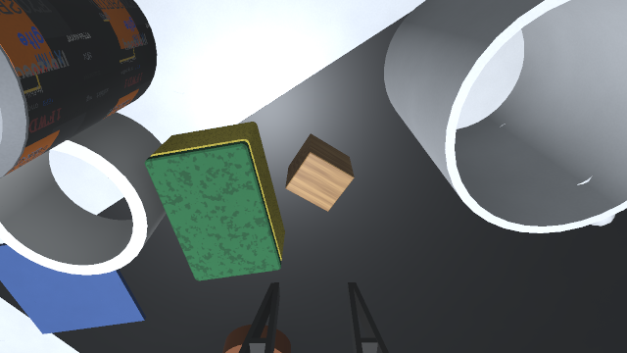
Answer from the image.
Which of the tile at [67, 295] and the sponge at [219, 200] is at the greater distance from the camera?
The tile is further away.
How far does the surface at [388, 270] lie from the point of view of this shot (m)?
Somewhere near 0.274 m.
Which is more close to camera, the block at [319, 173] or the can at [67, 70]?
Pretty sure it's the can.
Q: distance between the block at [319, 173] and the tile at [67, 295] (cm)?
Around 24.1 cm, point to point.
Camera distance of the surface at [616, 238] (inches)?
10.3 in or so.
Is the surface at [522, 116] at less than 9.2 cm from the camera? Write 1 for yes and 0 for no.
0
